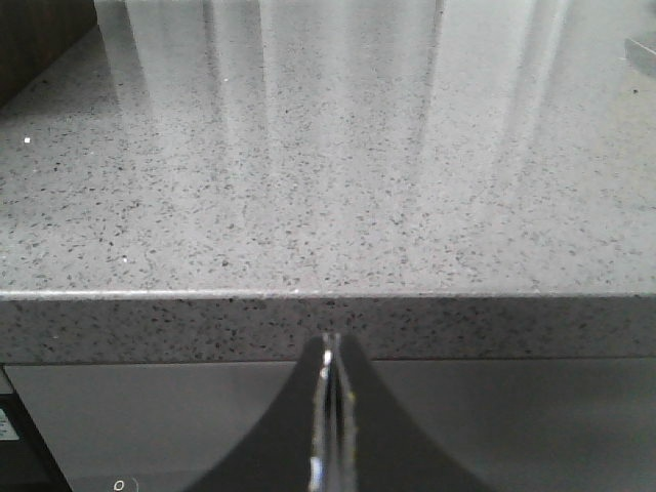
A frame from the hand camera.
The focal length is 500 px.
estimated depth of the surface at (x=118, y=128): 30.9cm
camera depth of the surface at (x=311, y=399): 8.5cm
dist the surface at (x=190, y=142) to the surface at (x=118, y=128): 5.0cm
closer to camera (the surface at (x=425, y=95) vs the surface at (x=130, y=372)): The surface at (x=130, y=372)
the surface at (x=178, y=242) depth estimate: 22.1cm
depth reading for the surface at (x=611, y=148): 30.2cm
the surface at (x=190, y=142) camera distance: 29.6cm
